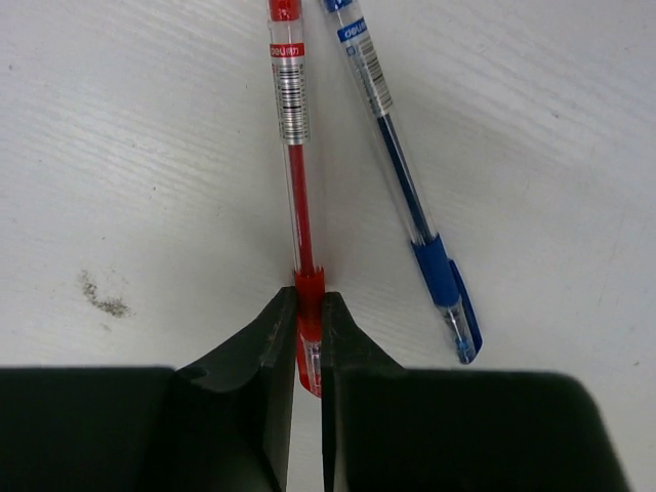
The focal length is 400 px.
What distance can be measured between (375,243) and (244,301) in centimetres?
5.5

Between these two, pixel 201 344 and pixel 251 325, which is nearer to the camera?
pixel 251 325

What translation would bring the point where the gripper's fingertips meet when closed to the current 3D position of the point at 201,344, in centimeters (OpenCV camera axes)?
(-4.5, 2.2, 1.6)

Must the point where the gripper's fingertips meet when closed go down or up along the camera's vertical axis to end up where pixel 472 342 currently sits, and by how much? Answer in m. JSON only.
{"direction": "down", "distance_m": 0.021}

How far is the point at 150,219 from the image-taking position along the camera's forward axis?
0.135 metres

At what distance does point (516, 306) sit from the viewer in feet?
0.537

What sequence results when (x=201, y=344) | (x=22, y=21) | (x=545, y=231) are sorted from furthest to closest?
(x=201, y=344) → (x=545, y=231) → (x=22, y=21)

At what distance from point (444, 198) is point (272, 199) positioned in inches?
2.30

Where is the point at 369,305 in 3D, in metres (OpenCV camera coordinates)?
(0.018, 0.021, 0.159)

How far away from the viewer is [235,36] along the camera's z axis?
0.353ft

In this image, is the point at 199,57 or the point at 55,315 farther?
the point at 55,315

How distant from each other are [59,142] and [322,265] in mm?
92

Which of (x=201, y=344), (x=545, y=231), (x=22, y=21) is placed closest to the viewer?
(x=22, y=21)

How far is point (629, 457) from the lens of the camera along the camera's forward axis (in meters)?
0.228

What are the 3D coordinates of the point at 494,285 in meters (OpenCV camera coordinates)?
(0.067, 0.013, 0.157)

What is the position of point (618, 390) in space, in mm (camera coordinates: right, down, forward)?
(146, 68, 196)

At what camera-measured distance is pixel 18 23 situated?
0.104 m

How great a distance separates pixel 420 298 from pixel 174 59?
11.8cm

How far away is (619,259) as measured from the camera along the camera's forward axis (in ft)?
0.505

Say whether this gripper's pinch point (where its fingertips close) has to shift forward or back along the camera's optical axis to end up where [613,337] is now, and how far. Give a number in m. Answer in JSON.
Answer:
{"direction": "forward", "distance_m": 0.027}

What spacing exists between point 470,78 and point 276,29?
0.189 ft

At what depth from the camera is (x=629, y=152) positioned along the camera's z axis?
13.1 centimetres

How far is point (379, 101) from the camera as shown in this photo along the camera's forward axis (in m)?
0.118

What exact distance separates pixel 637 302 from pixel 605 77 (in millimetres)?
100

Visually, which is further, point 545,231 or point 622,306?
point 622,306

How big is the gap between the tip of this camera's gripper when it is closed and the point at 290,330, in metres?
0.031

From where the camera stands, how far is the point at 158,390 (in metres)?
0.036
